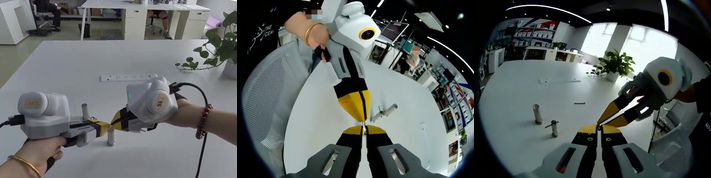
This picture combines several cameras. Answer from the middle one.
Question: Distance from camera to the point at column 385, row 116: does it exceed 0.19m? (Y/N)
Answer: Y

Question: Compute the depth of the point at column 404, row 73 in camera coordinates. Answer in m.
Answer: Looks like 2.031m.

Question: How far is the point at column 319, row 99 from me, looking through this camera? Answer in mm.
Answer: 235mm or so.

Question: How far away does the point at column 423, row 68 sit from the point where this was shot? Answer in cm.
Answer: 263.3cm.

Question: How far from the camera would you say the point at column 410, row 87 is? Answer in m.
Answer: The depth is 0.513m.

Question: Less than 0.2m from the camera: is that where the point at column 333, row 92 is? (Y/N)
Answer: N

